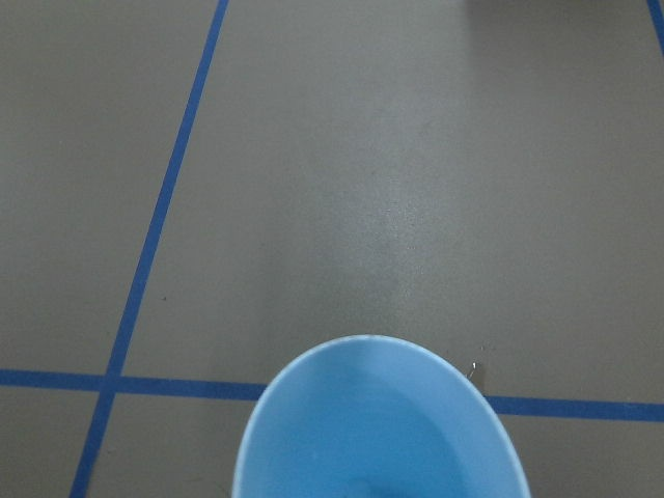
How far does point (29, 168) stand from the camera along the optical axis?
38.1 centimetres

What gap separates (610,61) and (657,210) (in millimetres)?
150

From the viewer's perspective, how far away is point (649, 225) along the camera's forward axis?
32.8 centimetres

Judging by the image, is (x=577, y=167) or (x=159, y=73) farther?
(x=159, y=73)

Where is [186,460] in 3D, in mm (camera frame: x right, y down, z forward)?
(-82, 120, 270)

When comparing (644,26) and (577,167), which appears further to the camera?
(644,26)

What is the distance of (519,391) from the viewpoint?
279 mm

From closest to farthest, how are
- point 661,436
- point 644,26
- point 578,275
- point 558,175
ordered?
point 661,436 → point 578,275 → point 558,175 → point 644,26

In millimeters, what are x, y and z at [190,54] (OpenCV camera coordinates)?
(-130, -176, 437)

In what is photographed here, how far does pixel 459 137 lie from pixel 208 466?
11.35 inches

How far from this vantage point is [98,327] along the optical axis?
0.312 metres

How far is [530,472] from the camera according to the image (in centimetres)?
25.8

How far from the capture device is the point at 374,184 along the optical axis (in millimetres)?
356

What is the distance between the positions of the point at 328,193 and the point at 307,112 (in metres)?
0.084

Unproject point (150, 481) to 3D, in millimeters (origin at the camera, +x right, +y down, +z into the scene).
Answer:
(-101, 130, 265)

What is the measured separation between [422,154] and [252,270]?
0.515ft

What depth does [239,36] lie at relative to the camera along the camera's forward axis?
44.6 centimetres

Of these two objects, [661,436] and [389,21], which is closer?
[661,436]

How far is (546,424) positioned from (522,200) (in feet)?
0.502

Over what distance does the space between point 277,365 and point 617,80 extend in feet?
1.169

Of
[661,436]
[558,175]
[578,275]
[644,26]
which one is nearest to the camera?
[661,436]

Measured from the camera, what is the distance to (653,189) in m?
0.341

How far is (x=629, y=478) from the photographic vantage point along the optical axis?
25.4 centimetres
